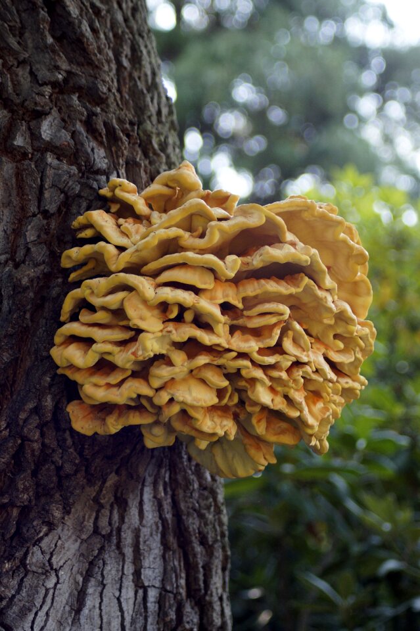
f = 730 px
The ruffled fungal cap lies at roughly 0.829 meters from the camera.
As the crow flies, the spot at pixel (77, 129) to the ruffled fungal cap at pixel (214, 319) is 0.332 meters.
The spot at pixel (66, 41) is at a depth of 0.975 meters.
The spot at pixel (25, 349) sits 0.929 meters from the camera.
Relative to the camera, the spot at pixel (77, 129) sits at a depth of 0.960 meters.
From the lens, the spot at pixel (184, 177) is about 0.892 meters away.
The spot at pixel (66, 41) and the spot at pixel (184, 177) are 0.267 meters apart.
